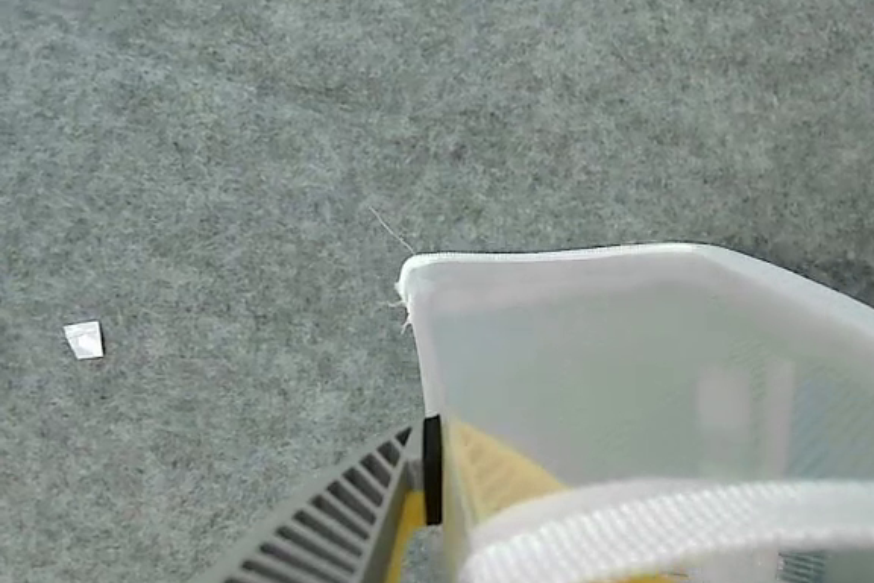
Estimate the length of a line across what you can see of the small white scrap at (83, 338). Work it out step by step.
Physical size ≈ 1.5 cm
Edge pixels: (81, 322), (87, 359)
Size in pixels = √((87 − 81)² + (359 − 322)²) = 37 px
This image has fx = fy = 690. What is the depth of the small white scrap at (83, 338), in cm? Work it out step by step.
Depth = focal length × physical size ÷ size in pixels = 690 × 1.5 ÷ 37 = 28.0 cm
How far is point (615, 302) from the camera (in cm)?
21.1
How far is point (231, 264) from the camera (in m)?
0.267
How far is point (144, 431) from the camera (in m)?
0.270
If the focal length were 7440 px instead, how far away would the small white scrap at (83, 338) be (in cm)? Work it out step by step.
Depth = focal length × physical size ÷ size in pixels = 7440 × 1.5 ÷ 37 = 301.6 cm
